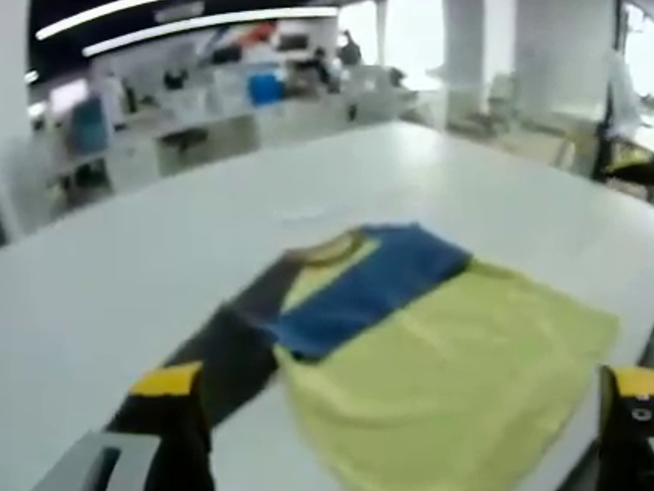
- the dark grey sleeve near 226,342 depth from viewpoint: 390 millimeters
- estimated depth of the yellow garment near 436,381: 305 millimeters
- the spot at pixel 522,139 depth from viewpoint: 3545 millimeters
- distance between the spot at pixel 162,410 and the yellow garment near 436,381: 291 millimeters
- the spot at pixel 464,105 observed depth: 3492 millimeters
